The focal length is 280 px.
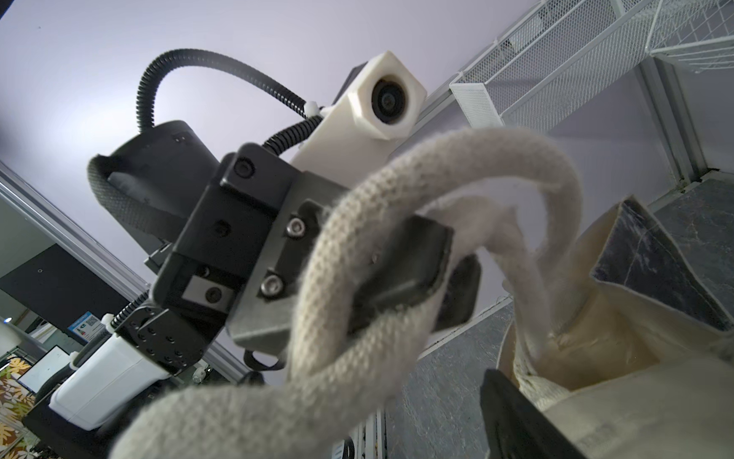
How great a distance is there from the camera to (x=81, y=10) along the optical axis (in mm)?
467

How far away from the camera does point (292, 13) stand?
1.502ft

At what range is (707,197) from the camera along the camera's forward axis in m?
0.45

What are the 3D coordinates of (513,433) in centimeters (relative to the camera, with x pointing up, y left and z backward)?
(-5.1, -3.9, -7.6)

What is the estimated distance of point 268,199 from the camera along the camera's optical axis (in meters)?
0.12

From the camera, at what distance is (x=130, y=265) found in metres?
0.63

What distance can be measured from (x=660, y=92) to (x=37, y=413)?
35.66 inches

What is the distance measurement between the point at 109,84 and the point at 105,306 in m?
0.49

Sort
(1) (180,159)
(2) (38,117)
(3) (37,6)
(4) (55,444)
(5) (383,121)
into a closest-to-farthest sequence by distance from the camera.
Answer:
(5) (383,121) < (1) (180,159) < (4) (55,444) < (3) (37,6) < (2) (38,117)

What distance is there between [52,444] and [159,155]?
30.4 centimetres

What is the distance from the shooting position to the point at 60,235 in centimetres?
58.3

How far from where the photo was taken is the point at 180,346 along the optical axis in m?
0.20

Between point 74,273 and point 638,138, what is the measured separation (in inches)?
47.77

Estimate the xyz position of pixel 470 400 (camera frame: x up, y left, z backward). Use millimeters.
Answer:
(-272, -176, -484)

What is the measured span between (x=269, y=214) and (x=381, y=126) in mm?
69

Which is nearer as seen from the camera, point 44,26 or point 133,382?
point 133,382

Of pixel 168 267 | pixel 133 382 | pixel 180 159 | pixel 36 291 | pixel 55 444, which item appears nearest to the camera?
pixel 168 267

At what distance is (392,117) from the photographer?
0.15 m

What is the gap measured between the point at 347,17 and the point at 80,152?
555 mm

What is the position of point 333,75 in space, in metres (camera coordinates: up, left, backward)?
(0.249, 0.057, -0.487)

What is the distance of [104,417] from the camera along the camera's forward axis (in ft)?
0.85

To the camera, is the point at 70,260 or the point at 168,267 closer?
the point at 168,267

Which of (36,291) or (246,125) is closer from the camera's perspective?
(246,125)
